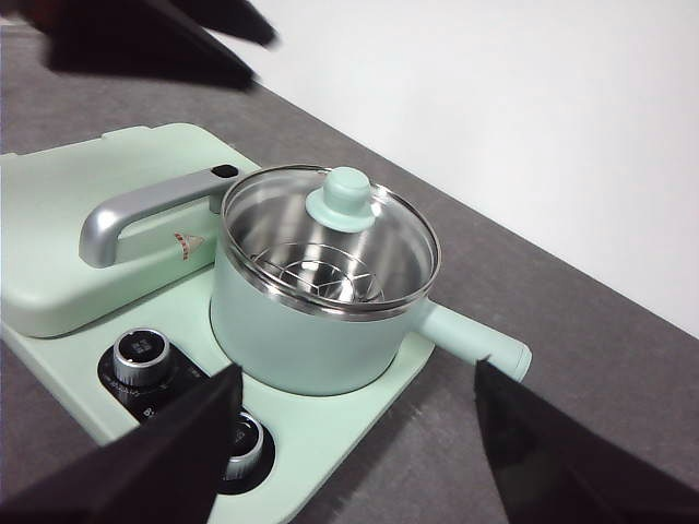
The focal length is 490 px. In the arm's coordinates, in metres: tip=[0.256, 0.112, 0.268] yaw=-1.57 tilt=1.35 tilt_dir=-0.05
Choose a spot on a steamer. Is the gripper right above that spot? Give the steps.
Steamer: at (320, 321)
Going straight down, the gripper lands: below the image
Gap right in the image ~ 0.001 m
Gap up in the image ~ 0.138 m
Image right, in the arm's axes = (cos(yaw), sin(yaw)) = (cos(-1.57), sin(-1.57)) = (0.001, -1.000)
Image up, in the arm's axes = (-sin(yaw), cos(yaw)) = (1.000, 0.001)
Move = gap right * image right + gap up * image up = 0.001 * (0.001, -1.000) + 0.138 * (1.000, 0.001) = (0.138, -0.001) m
New position = tip + move = (0.256, 0.112) + (0.138, -0.001) = (0.394, 0.111) m
Distance to move = sqrt(0.138**2 + (-0.001)**2) = 0.138 m
Lined up (within 0.02 m)? 0.138 >= 0.02, so no
